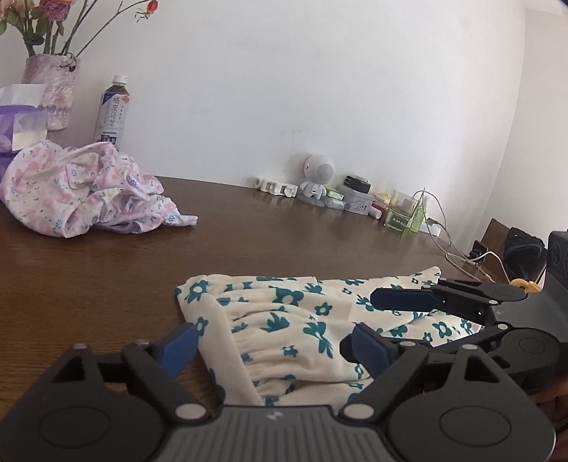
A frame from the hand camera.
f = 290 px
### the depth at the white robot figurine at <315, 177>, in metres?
0.76 metres

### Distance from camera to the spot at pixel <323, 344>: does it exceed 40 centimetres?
Nope

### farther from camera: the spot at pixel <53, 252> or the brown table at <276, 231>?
The brown table at <276, 231>

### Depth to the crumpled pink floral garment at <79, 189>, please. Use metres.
0.28 metres

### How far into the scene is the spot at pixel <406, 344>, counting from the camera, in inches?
4 inches

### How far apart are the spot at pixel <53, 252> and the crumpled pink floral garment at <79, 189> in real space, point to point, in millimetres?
91 millimetres

